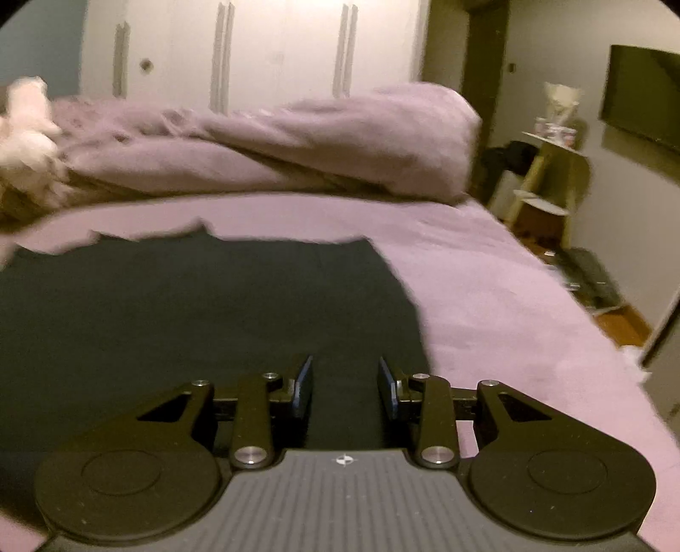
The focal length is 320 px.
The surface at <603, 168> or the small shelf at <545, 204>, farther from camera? Between the small shelf at <545, 204> and the surface at <603, 168>, the one that lies farther from the camera is the small shelf at <545, 204>.
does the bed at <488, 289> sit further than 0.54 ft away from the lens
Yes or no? Yes
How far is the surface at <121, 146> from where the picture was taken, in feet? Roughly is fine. The camera is separated from the surface at <121, 146> by 2 ft.
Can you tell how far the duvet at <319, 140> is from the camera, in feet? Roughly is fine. The camera's distance to the duvet at <319, 140> comes out to 2 ft.
